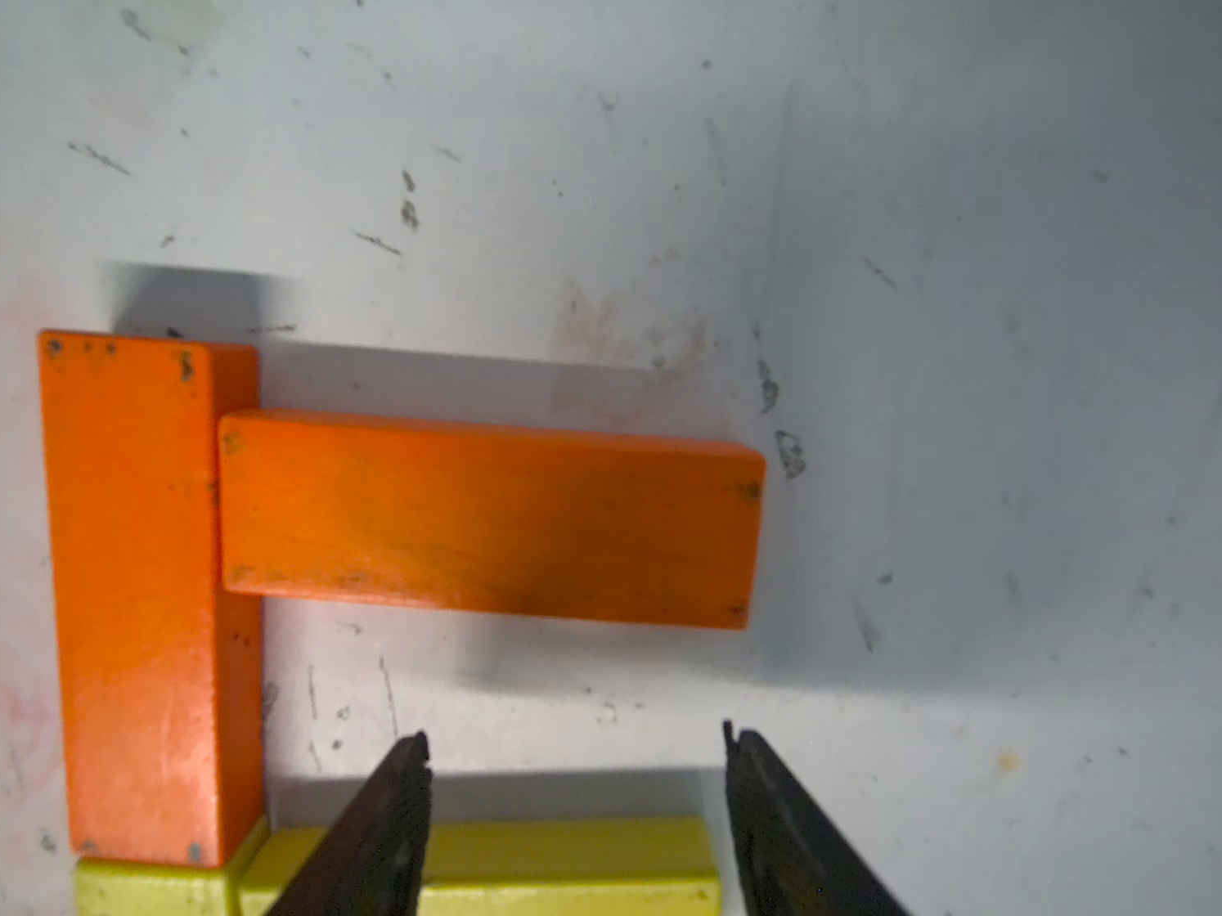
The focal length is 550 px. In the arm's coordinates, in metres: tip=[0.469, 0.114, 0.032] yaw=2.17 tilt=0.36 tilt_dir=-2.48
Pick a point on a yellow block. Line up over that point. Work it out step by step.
Yellow block: at (532, 866)
Where the gripper would land: (569, 706)
Gap right in the picture ≈ -0.007 m
Gap up in the picture ≈ -0.026 m
Picture right, in the arm's axes = (cos(yaw), sin(yaw)) = (cos(2.17), sin(2.17)) = (-0.564, 0.826)
Picture up, in the arm's axes = (-sin(yaw), cos(yaw)) = (-0.826, -0.564)
Move = gap right × picture right + gap up × picture up = -0.007 × (-0.564, 0.826) + (-0.026) × (-0.826, -0.564) = (0.025, 0.009) m
Goal = tip + move = (0.469, 0.114) + (0.025, 0.009) = (0.494, 0.123) m
Distance to move = √(0.025² + 0.009²) = 0.027 m
Lined up already (within 0.02 m)? 0.027 ≥ 0.02, so no
